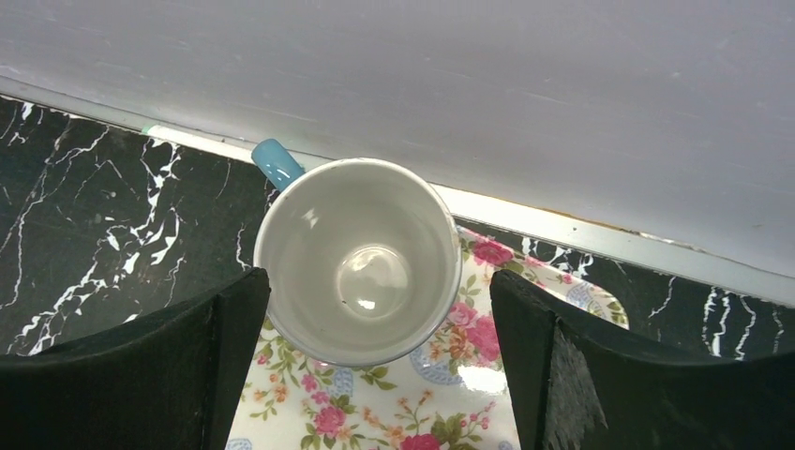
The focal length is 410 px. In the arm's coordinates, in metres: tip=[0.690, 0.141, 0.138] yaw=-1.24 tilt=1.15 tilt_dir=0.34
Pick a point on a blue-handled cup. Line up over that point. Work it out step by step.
Blue-handled cup: at (357, 248)
Spot straight below the gripper: (382, 293)
Offset right in the image ≈ -0.011 m
Offset up in the image ≈ 0.020 m
Image right, in the arm's axes = (cos(yaw), sin(yaw)) = (cos(-1.24), sin(-1.24)) = (0.325, -0.946)
Image up, in the arm's axes = (-sin(yaw), cos(yaw)) = (0.946, 0.325)
Move = offset right × image right + offset up × image up = -0.011 × (0.325, -0.946) + 0.020 × (0.946, 0.325) = (0.015, 0.017) m
Goal = tip + move = (0.690, 0.141) + (0.015, 0.017) = (0.705, 0.158) m
Distance to move = √(0.015² + 0.017²) = 0.023 m
Already lined up (within 0.02 m)? 0.023 ≥ 0.02, so no
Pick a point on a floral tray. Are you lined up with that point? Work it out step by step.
Floral tray: at (426, 402)
Spot straight below the gripper: (382, 293)
Offset right in the image ≈ 0.024 m
Offset up in the image ≈ -0.058 m
Image right, in the arm's axes = (cos(yaw), sin(yaw)) = (cos(-1.24), sin(-1.24)) = (0.325, -0.946)
Image up, in the arm's axes = (-sin(yaw), cos(yaw)) = (0.946, 0.325)
Move = offset right × image right + offset up × image up = 0.024 × (0.325, -0.946) + (-0.058) × (0.946, 0.325) = (-0.047, -0.042) m
Goal = tip + move = (0.690, 0.141) + (-0.047, -0.042) = (0.643, 0.099) m
Distance to move = √((-0.047)² + (-0.042)²) = 0.063 m
Lined up (within 0.02 m)? 0.063 ≥ 0.02, so no
